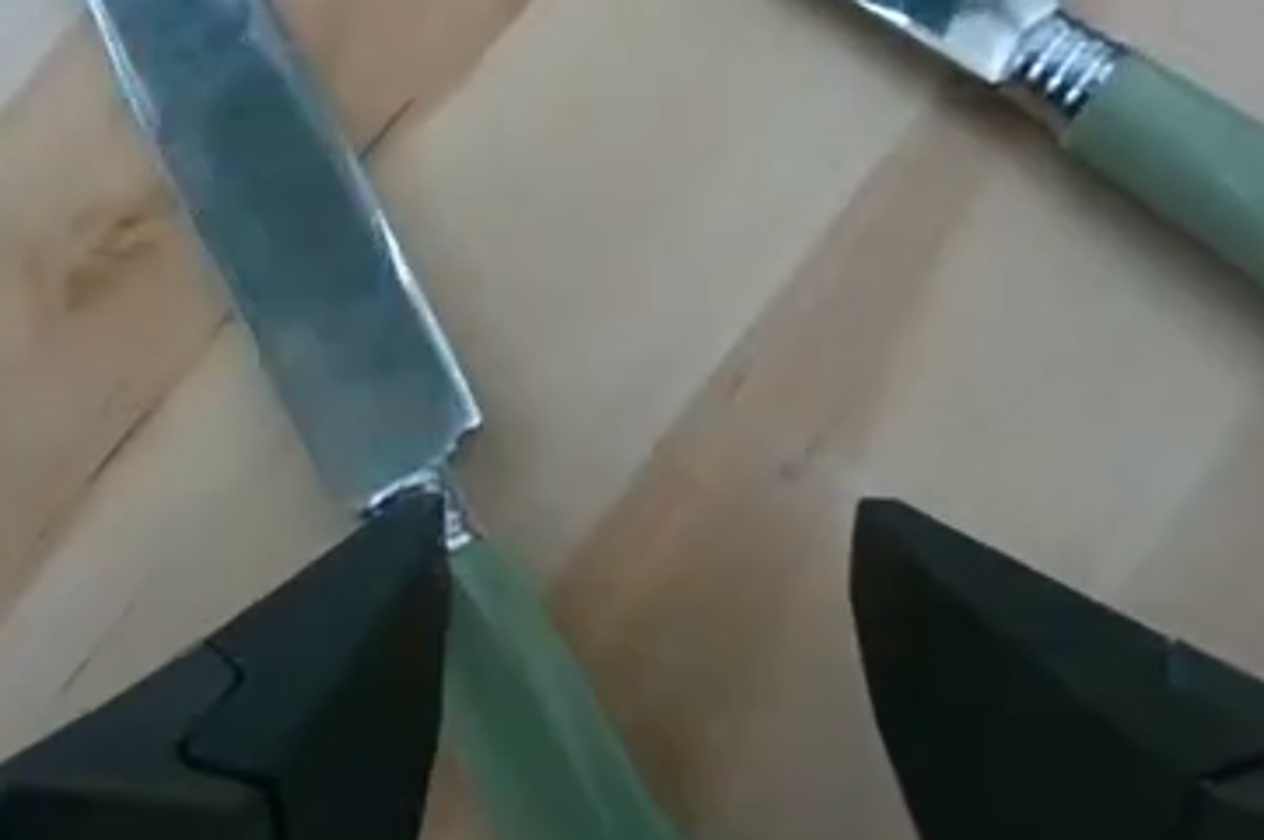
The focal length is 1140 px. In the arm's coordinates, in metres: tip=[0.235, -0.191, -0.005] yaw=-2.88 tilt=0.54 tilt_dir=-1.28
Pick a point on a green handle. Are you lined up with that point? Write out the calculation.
Green handle: pixel (547, 736)
Where the gripper would land: (649, 546)
Offset right in the picture ≈ -0.011 m
Offset up in the picture ≈ -0.019 m
Picture right, in the arm's axes = (cos(yaw), sin(yaw)) = (cos(-2.88), sin(-2.88)) = (-0.966, -0.259)
Picture up, in the arm's axes = (-sin(yaw), cos(yaw)) = (0.259, -0.966)
Move = offset right × picture right + offset up × picture up = -0.011 × (-0.966, -0.259) + (-0.019) × (0.259, -0.966) = (0.006, 0.021) m
Target = tip + move = (0.235, -0.191) + (0.006, 0.021) = (0.241, -0.170) m
Distance to move = √(0.006² + 0.021²) = 0.022 m
Lined up (within 0.02 m)? 0.022 ≥ 0.02, so no
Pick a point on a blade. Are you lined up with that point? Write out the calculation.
Blade: pixel (243, 166)
Where the gripper would land: (649, 546)
Offset right in the picture ≈ -0.044 m
Offset up in the picture ≈ 0.041 m
Picture right, in the arm's axes = (cos(yaw), sin(yaw)) = (cos(-2.88), sin(-2.88)) = (-0.966, -0.259)
Picture up, in the arm's axes = (-sin(yaw), cos(yaw)) = (0.259, -0.966)
Move = offset right × picture right + offset up × picture up = -0.044 × (-0.966, -0.259) + 0.041 × (0.259, -0.966) = (0.053, -0.028) m
Target = tip + move = (0.235, -0.191) + (0.053, -0.028) = (0.288, -0.219) m
Distance to move = √(0.053² + (-0.028)²) = 0.060 m
Lined up (within 0.02 m)? 0.060 ≥ 0.02, so no
